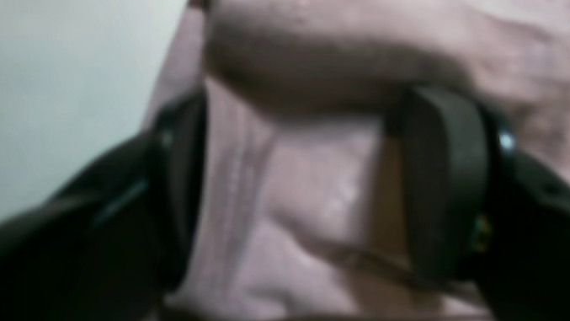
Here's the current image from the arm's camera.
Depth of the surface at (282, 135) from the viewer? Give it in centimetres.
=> 11.4 cm
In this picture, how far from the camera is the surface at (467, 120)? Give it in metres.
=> 0.086 m
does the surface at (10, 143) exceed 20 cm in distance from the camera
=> No
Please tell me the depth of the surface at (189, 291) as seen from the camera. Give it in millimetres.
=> 103 mm
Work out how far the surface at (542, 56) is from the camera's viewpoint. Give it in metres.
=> 0.112 m
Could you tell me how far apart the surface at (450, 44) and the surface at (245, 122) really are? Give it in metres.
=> 0.052 m
